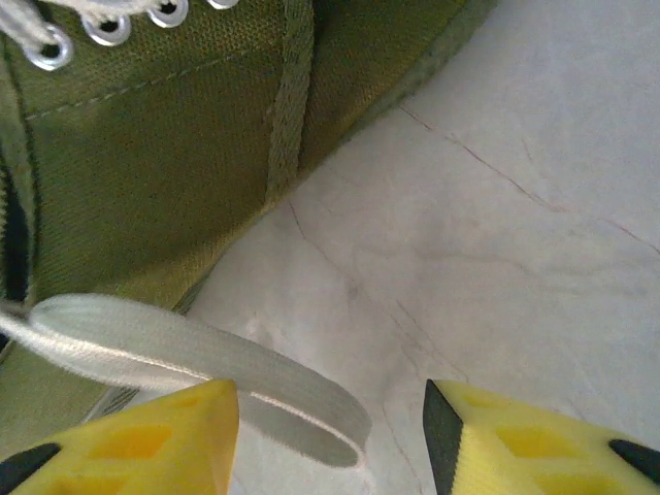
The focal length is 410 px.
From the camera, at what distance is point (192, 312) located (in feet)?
0.475

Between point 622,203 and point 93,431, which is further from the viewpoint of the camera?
point 622,203

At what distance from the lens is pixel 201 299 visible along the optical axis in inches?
5.66

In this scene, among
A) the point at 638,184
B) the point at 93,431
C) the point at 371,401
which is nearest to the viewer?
the point at 93,431

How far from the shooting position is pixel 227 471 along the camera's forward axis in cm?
8.7

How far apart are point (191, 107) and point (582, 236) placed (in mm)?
105

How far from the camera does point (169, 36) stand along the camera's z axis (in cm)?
8.2

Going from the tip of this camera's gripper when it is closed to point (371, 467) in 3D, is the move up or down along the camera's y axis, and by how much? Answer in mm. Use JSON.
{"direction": "down", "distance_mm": 34}

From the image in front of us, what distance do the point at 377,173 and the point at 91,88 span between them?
0.078 meters

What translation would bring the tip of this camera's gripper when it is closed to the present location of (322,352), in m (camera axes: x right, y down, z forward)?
(-0.002, -0.002, 0.038)

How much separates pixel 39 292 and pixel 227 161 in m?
0.053

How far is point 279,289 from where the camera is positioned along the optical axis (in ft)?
0.443

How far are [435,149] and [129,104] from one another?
8.2 centimetres

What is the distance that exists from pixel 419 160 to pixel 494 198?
0.96 inches

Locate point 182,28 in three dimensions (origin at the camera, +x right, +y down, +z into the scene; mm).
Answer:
(-29, -45, 81)

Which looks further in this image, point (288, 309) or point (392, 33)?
point (288, 309)

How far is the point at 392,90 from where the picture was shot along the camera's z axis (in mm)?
93

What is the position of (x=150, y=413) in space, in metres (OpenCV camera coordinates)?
(-0.032, 0.030, 0.074)

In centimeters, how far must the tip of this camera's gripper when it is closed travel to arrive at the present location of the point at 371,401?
3.8

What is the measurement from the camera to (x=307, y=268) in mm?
132

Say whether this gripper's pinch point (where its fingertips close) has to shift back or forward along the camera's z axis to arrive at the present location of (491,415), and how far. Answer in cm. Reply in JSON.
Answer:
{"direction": "back", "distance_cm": 2.0}

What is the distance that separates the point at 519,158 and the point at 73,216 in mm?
115

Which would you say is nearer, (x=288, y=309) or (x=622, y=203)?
(x=622, y=203)

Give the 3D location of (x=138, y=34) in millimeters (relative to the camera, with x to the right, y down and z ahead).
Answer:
(-37, -43, 80)

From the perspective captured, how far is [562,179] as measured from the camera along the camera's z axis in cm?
11.0

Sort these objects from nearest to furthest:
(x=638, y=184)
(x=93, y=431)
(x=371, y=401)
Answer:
(x=93, y=431)
(x=638, y=184)
(x=371, y=401)

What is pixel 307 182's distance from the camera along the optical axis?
13.2cm
